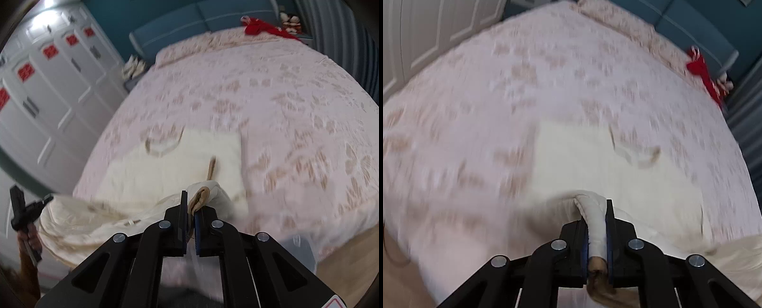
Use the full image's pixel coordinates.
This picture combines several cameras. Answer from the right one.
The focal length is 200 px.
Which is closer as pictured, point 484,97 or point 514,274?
point 514,274

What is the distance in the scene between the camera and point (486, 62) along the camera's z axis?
51.8 centimetres

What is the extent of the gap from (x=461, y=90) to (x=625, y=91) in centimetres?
61.5

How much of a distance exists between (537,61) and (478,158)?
42.4 centimetres

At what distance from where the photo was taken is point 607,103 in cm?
65.0

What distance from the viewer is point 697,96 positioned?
130.8 centimetres

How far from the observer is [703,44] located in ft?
4.839

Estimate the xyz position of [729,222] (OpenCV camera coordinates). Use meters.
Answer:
(0.632, 0.287, 0.576)

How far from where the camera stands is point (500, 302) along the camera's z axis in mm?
48

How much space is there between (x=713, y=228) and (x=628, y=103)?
0.565 metres

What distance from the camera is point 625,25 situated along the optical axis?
4.232ft

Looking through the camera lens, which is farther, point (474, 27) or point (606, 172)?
point (474, 27)

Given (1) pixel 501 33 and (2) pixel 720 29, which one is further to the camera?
(2) pixel 720 29

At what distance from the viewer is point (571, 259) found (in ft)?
0.234

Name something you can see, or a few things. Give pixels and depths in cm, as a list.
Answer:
- pink butterfly-patterned bed (495, 100): 45.5 cm
- teal headboard (648, 8): 138.6 cm
- large cream quilted coat (584, 164): 44.0 cm
- red cloth (702, 72): 141.3 cm

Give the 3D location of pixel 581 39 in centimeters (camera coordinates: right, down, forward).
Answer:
(3.1, -60.1, 91.0)

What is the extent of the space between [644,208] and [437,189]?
0.442m

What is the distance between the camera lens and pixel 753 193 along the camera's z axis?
2.848 ft
